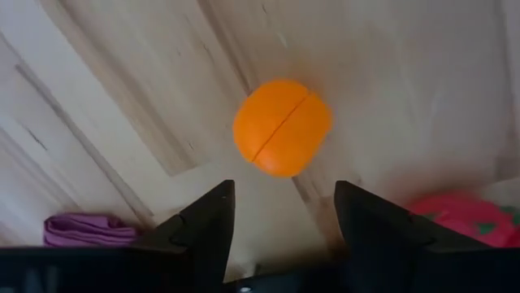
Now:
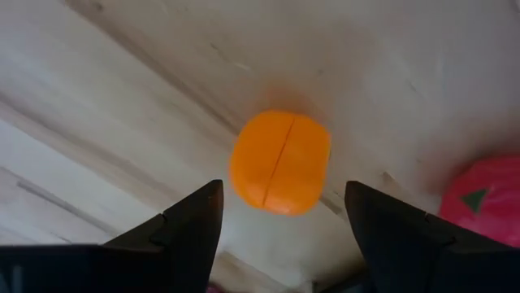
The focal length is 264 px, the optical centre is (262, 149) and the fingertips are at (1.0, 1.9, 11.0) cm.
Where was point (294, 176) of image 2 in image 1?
[294, 138]
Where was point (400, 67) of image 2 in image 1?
[406, 90]
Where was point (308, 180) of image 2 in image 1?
[304, 147]
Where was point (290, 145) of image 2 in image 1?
[297, 113]
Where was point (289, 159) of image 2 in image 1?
[295, 123]
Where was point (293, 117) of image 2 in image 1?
[307, 92]
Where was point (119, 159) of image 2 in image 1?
[133, 80]
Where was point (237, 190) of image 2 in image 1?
[236, 139]
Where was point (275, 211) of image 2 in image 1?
[263, 166]
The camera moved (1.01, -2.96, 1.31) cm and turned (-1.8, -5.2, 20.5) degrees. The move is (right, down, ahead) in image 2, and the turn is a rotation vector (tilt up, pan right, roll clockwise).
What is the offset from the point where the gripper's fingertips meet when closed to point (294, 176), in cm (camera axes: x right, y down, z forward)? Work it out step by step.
Match in image 1: (294, 138)
Lens distortion: small
Without the rotation = (294, 138) rotated by (1.8, 5.2, -20.5) degrees = (311, 115)
Disparity in y = 115 - 176 = -61 px
Pixels from centre = 115 - 149 = -34 px
Depth = (focal length × move down - pixels from centre × move ahead) / disparity = (264 × (-2.96) - (-34) × 1.31) / (-61) = (-781.44 - (-44.54)) / (-61) = -736.9 / (-61) = 12.1 cm
Right of the camera = (x - centre x) × depth / focal length = (294 - 262) × 12.1 / 264 = 1.5 cm
Down from the camera = (y - centre y) × depth / focal length = (176 - 149) × 12.1 / 264 = 1.2 cm
From the fingertips = (right, down, depth) - fingertips = (1.5, 1.2, 12.1) - (1.0, 1.9, 11.0) = (0.5, -0.7, 1.1) cm
Would the fingertips close on that exact spot? maybe
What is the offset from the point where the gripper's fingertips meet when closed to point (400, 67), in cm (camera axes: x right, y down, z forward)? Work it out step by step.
Match in image 1: (406, 90)
Lens distortion: small
Without the rotation = (406, 90) rotated by (1.8, 5.2, -20.5) degrees = (406, 24)
Disparity in y = 24 - 67 = -43 px
Pixels from centre = 24 - 149 = -125 px
Depth = (focal length × move down - pixels from centre × move ahead) / disparity = (264 × (-2.96) - (-125) × 1.31) / (-43) = (-781.44 - (-163.75)) / (-43) = -617.69 / (-43) = 14.4 cm
Right of the camera = (x - centre x) × depth / focal length = (400 - 262) × 14.4 / 264 = 7.5 cm
Down from the camera = (y - centre y) × depth / focal length = (67 - 149) × 14.4 / 264 = -4.5 cm
From the fingertips = (right, down, depth) - fingertips = (7.5, -4.5, 14.4) - (1.0, 1.9, 11.0) = (6.5, -6.4, 3.4) cm
Would the fingertips close on that exact spot? no
